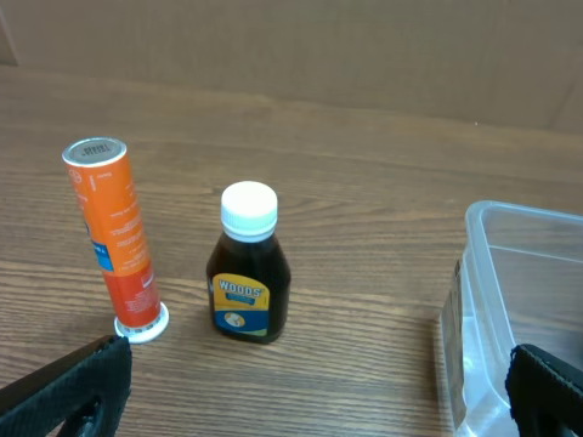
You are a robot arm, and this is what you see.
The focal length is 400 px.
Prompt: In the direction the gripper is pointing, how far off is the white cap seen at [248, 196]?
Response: 122 mm

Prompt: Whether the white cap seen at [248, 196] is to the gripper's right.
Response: Nope

